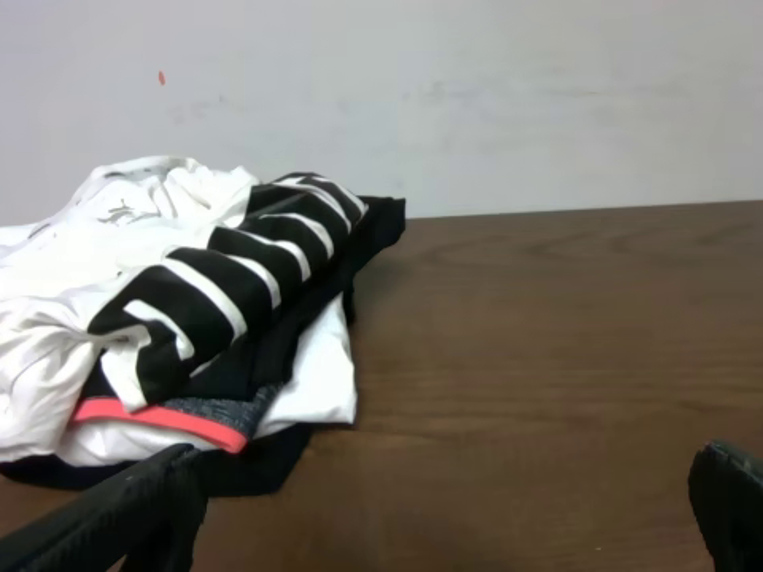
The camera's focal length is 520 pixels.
Question: gripper to the cloth at (121,288): go left or go right?
[A] left [B] right
Answer: A

Question: Tell me the sideways distance I'd have to cover to line up with the white fabric at (315,399).
[A] 0.080 m right [B] 0.080 m left
Answer: B

Question: How far is it, along the gripper's heading, from the fingertips to the cloth at (121,288)?
[A] 0.324 m [B] 0.072 m [C] 0.153 m
Answer: C

Question: Forward distance along the tool axis, fingertips to the white fabric at (315,399)?
[A] 0.171 m [B] 0.267 m
Answer: A

